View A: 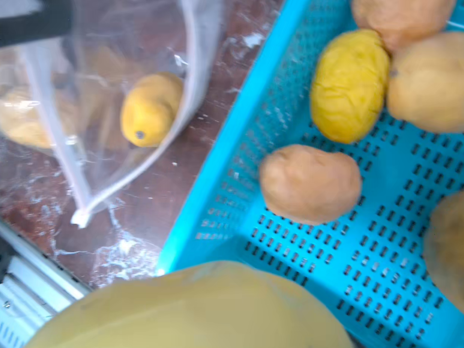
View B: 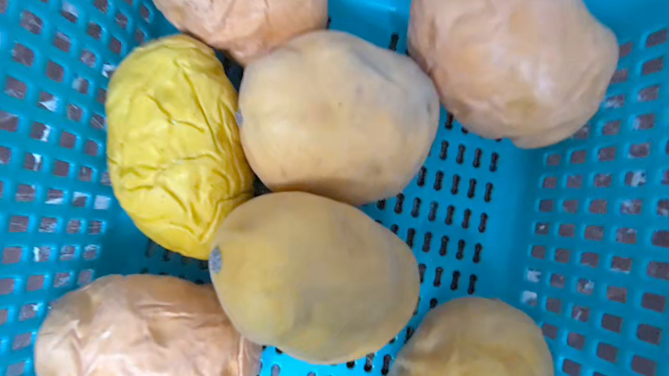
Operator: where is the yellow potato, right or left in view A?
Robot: right
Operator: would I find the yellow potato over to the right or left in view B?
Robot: left
